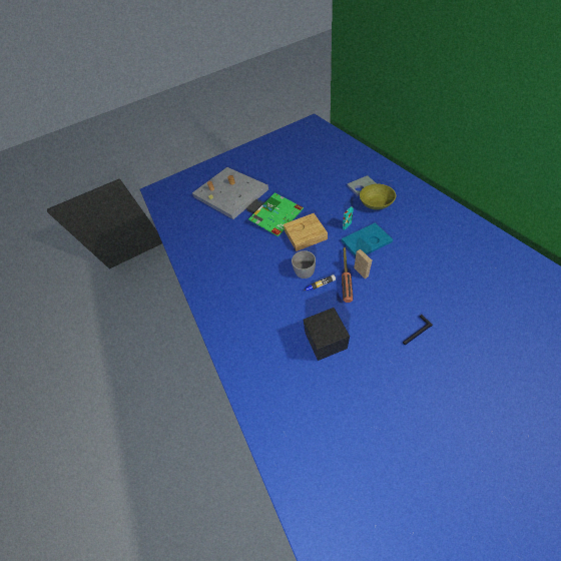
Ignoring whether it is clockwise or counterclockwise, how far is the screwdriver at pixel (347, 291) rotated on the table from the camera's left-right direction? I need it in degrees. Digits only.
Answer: 86
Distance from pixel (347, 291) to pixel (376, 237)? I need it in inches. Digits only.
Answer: 7.9
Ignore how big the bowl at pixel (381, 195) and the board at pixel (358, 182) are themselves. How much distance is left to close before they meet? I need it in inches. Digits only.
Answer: 0.6
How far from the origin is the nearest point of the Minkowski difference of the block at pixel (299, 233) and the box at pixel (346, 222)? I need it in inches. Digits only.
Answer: 2.2
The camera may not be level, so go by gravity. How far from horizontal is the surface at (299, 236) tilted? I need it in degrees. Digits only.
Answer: 1
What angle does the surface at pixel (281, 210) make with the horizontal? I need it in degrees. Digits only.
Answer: 9
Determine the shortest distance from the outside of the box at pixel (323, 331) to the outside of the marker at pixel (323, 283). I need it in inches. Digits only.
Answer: 3.8
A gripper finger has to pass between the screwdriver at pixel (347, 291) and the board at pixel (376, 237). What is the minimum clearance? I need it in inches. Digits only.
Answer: 0.4
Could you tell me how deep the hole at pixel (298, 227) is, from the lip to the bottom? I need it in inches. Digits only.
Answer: 0.2
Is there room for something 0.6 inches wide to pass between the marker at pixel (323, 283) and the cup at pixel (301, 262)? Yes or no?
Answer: Yes.
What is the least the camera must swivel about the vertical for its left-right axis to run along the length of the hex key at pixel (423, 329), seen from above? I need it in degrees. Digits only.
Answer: 32
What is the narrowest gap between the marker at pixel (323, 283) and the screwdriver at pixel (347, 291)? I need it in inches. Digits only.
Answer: 0.6
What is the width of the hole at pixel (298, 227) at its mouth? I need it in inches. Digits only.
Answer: 1.3
